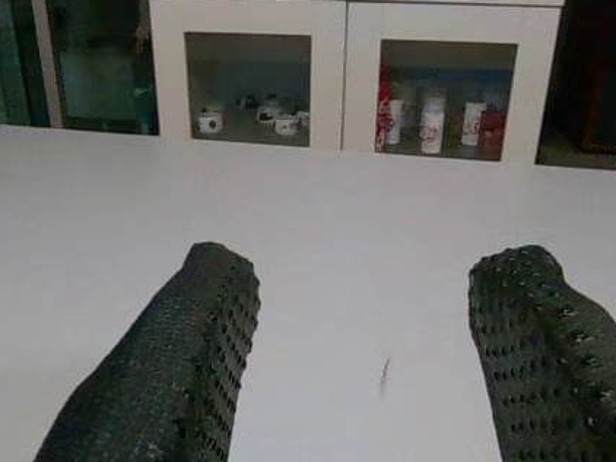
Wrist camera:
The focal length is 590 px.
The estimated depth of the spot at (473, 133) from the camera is 0.99 m.
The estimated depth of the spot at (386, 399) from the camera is 0.26 m.
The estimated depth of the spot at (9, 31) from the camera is 1.37 m.
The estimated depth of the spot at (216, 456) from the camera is 0.08 m.
